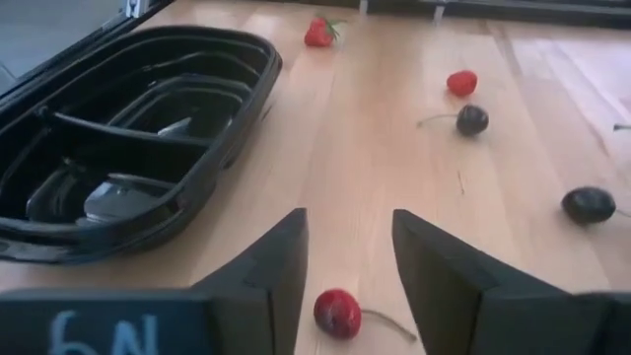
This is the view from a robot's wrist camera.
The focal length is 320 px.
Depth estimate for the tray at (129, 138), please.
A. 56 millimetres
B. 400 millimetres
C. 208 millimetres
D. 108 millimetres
C.
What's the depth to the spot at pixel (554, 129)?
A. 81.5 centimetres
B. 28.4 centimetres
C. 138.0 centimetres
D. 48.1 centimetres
B.
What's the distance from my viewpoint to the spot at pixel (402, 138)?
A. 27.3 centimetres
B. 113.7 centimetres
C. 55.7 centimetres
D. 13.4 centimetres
A.
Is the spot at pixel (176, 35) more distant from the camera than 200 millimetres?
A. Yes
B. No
A.
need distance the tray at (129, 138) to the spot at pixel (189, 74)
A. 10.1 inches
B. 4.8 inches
B.
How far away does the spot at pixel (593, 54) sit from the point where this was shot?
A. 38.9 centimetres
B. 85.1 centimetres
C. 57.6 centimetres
A.
